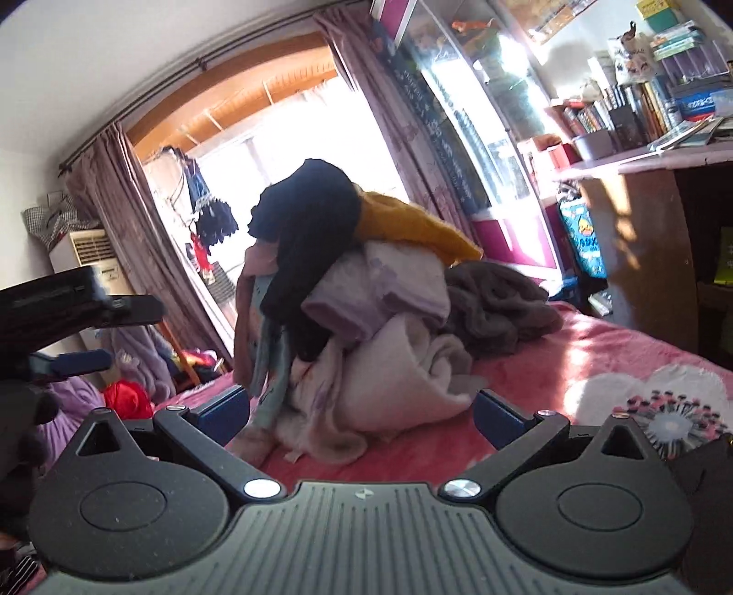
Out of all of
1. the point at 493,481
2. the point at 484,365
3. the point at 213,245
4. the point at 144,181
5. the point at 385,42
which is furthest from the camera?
the point at 213,245

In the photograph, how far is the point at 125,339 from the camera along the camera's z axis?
1.320 meters

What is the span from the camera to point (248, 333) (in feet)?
1.805

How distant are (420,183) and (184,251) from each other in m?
1.673

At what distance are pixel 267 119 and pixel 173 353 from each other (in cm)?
275.9

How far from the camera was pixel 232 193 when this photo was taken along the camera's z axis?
3.368 metres

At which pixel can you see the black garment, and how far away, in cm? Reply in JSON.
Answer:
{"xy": [311, 229], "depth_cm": 41.3}

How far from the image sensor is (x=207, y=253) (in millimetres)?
2567

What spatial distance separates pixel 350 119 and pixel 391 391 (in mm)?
3488

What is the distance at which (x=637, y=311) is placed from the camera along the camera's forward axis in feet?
2.585

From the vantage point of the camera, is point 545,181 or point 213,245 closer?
point 545,181

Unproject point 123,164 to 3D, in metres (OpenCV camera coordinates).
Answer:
(-1.711, -1.039, 1.829)

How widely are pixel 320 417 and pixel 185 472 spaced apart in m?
0.317

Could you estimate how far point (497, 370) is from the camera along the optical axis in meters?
0.397

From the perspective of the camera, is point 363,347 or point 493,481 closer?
point 493,481

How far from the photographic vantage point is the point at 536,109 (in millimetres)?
1298

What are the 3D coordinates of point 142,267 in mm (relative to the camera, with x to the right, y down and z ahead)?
(-1564, -309, 2052)

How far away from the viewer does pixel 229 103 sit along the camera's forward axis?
8.647 ft
